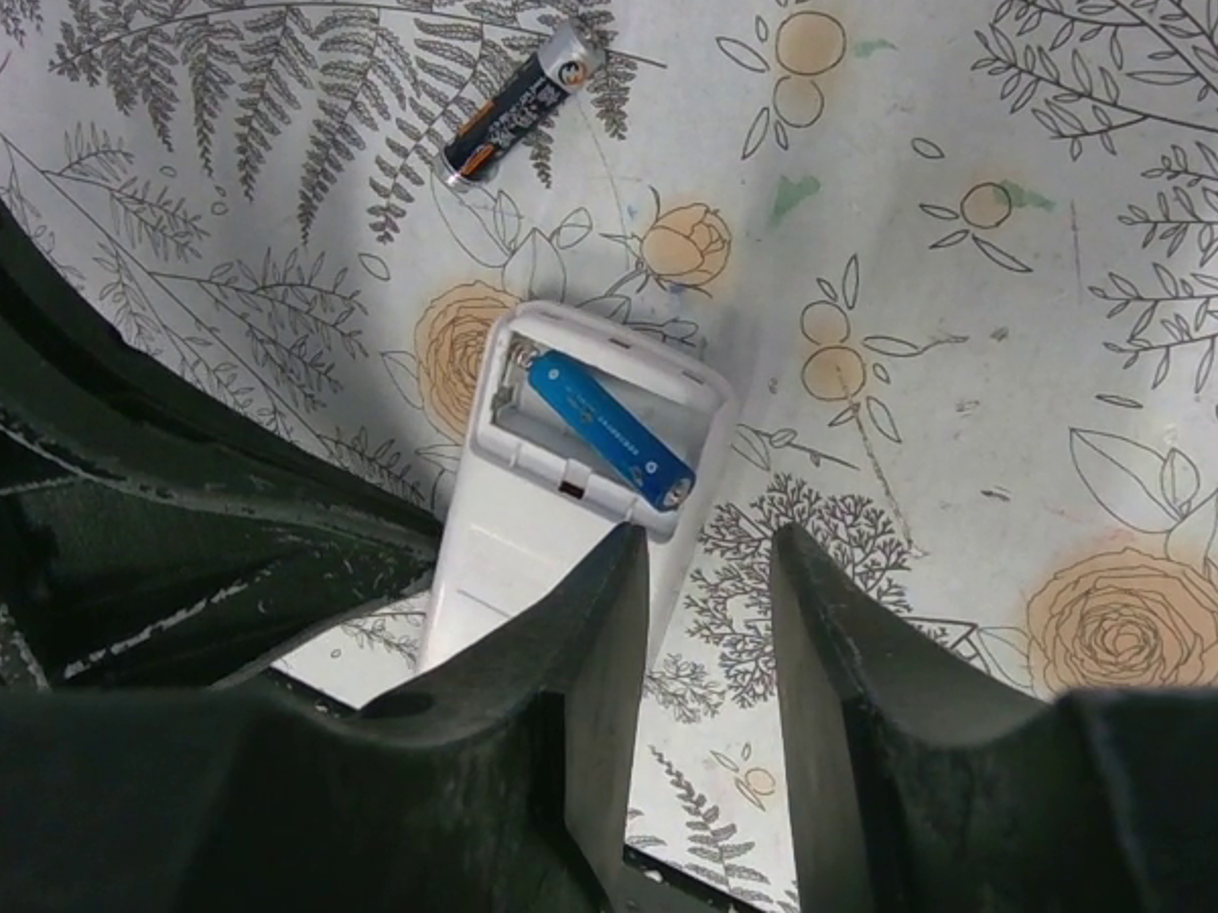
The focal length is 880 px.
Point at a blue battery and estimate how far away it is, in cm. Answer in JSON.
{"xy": [648, 465], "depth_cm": 17.2}
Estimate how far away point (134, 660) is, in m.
0.166
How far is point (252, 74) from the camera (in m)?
0.198
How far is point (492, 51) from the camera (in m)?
0.178
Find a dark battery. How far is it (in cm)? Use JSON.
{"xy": [557, 69], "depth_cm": 16.5}
